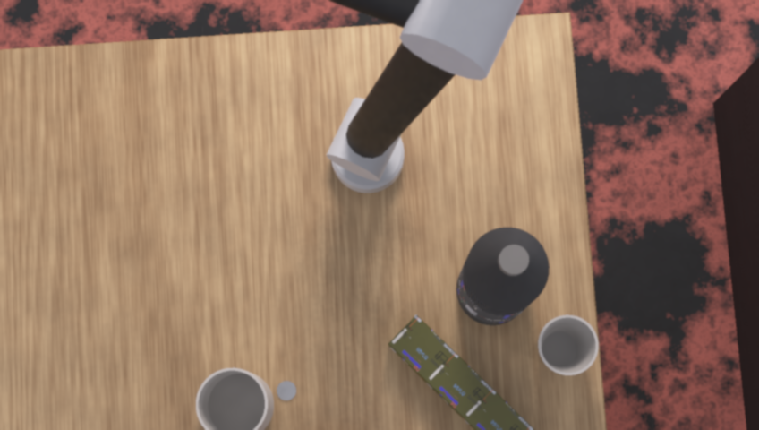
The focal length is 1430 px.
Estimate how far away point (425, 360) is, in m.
1.691
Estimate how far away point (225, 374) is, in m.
1.696
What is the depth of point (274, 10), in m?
2.467
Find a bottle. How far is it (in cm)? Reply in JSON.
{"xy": [502, 276], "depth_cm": 146.4}
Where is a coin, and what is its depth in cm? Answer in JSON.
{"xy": [286, 391], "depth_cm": 172.8}
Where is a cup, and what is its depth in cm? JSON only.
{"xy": [567, 345], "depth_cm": 173.1}
